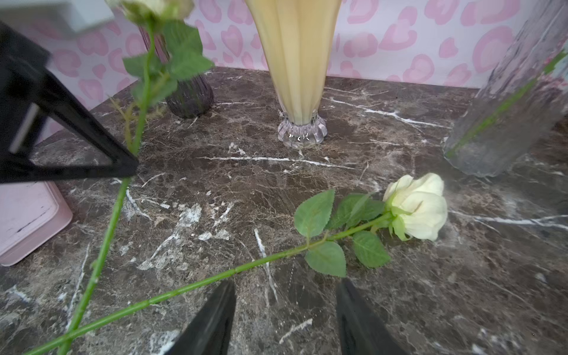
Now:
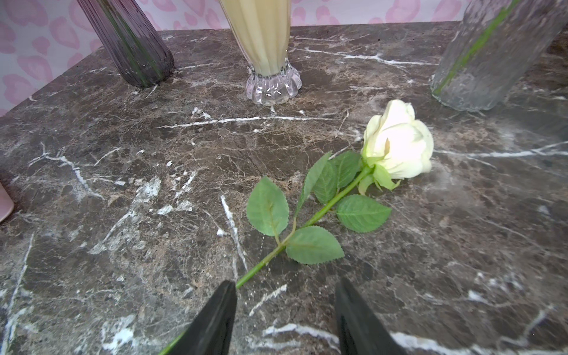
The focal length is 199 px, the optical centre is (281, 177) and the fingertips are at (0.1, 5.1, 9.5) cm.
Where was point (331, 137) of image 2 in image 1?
[352, 186]
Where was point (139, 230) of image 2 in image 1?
[182, 252]
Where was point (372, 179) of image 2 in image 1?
[389, 224]
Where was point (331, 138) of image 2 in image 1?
[352, 186]
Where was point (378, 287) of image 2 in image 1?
[393, 331]
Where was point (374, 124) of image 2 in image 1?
[404, 183]
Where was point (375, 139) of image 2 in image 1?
[406, 195]
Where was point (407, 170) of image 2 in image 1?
[418, 231]
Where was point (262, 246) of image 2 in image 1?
[290, 281]
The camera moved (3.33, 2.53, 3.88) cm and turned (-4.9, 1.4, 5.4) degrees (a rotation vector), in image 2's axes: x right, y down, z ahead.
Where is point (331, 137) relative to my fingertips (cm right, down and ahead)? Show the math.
Same point in image 1: (352, 186)
Lens distortion: small, but non-square pixels can throw off triangulation
Depth ≈ 25.9 cm
Right of the camera ≈ 6.5 cm
Down from the camera ≈ -4.9 cm
Offset = (right, down, depth) − fingertips = (6.5, -4.9, 25.9) − (0.1, 5.1, 9.5) = (6.4, -10.0, 16.4) cm
Is that point where the fingertips would close? no
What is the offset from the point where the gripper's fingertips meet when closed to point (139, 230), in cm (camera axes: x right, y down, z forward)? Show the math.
Same point in image 1: (182, 252)
Lens distortion: small
With the camera's turn undone = (182, 252) rotated by (4.9, -1.4, -5.4) degrees = (186, 243)
Shift in x = 186 − 139 = 47 px
Pixels from centre = 186 − 281 = -95 px
Depth = (focal length × move right − pixels from centre × move ahead) ÷ shift = (199 × 3.33 − (-95) × 3.88) ÷ 47 = (662.67 − (-368.6)) ÷ 47 = 1031.27 ÷ 47 = 21.9 cm
Right of the camera ≈ -15.7 cm
Down from the camera ≈ 5.4 cm
Offset = (right, down, depth) − fingertips = (-15.7, 5.4, 21.9) − (0.1, 5.1, 9.5) = (-15.8, 0.3, 12.4) cm
Is that point where the fingertips would close? no
